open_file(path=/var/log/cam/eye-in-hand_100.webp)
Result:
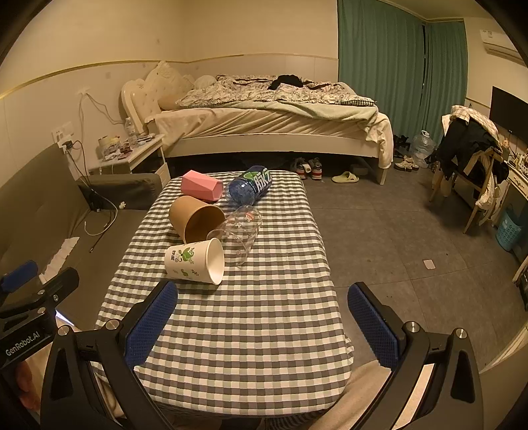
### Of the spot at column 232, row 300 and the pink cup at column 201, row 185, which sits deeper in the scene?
the pink cup at column 201, row 185

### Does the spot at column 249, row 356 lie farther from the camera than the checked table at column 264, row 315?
no

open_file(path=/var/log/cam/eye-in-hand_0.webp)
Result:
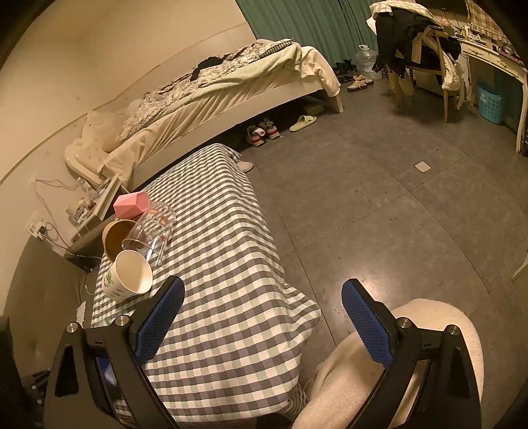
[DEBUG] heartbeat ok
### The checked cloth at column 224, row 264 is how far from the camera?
~9.7 in

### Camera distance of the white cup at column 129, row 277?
~9.7 in

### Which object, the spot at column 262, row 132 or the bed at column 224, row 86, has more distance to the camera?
the spot at column 262, row 132

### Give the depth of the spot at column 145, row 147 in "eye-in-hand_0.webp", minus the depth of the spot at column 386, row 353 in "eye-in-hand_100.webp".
46.2 in

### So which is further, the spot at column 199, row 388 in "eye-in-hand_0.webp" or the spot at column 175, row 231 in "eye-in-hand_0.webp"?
the spot at column 175, row 231 in "eye-in-hand_0.webp"

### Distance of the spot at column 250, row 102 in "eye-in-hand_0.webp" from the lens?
~48.1 in

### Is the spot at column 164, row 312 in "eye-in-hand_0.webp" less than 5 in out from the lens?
yes

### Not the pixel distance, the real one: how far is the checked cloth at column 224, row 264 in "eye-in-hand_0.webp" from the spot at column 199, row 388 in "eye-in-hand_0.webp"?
~6.1 in

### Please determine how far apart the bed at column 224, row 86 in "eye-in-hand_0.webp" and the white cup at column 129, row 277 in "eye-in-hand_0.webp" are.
~51.2 in

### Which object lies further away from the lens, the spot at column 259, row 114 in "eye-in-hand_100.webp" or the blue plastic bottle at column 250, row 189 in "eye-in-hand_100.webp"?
the spot at column 259, row 114 in "eye-in-hand_100.webp"

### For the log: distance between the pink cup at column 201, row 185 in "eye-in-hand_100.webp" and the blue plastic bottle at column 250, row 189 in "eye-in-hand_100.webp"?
~4.8 in

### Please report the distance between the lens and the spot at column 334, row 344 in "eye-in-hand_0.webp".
~21.1 in

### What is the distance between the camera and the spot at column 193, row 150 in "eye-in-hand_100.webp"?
~57.1 in

